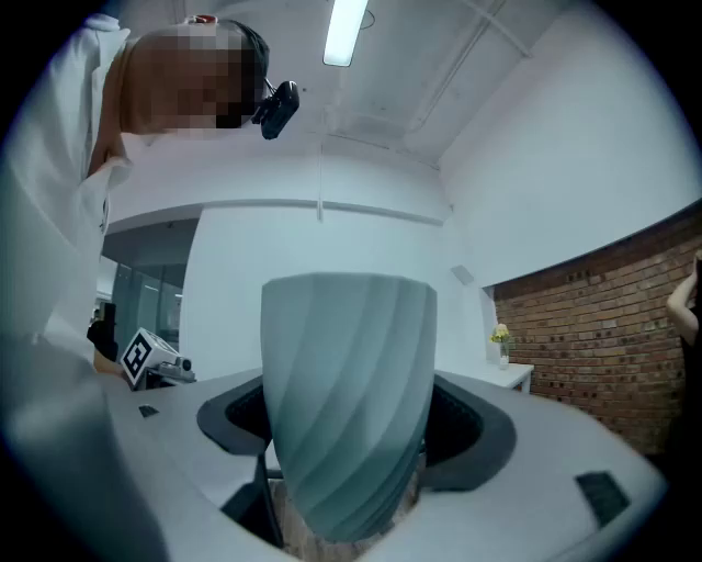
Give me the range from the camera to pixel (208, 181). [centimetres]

104.6 cm

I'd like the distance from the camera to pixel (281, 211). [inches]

46.7 in

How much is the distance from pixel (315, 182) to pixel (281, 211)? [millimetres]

384 mm

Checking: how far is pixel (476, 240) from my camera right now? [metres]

1.305 m

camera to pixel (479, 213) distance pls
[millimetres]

1243 mm

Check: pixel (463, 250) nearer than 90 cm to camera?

no

